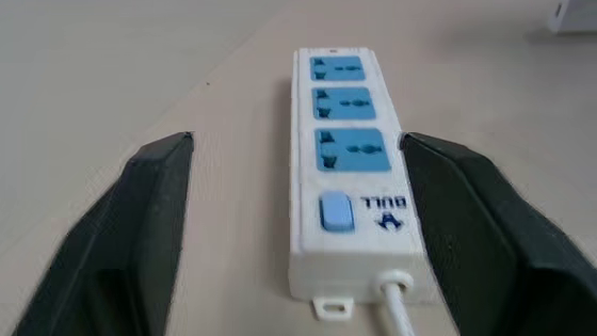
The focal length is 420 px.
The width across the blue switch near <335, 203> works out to 12mm.
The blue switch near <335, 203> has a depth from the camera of 169mm.
